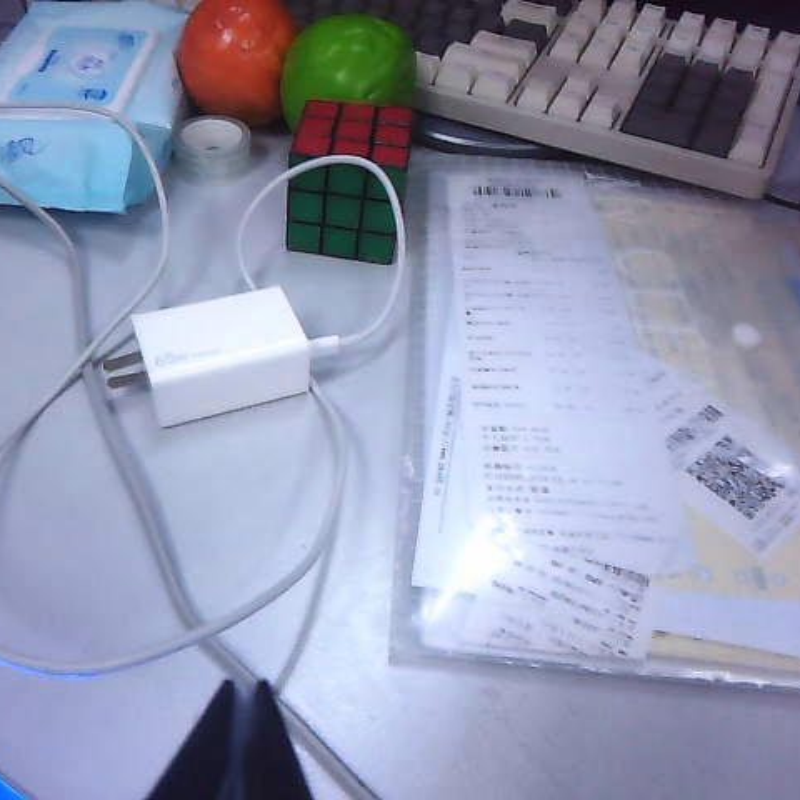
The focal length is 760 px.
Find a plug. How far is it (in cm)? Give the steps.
Position in the image: (225, 354)
Endpoints: (108, 381), (304, 332)
Span in pixels = √((304 - 108)² + (381 - 332)²) = 202 px
Actual span ≈ 8.5 cm
Depth = focal length · actual span / span in pixels = 760 · 8.5 / 202 = 32.0 cm
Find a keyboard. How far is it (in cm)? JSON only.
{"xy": [689, 99], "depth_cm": 43.5}
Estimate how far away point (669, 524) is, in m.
0.281
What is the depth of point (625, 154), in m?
0.431
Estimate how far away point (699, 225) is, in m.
0.409
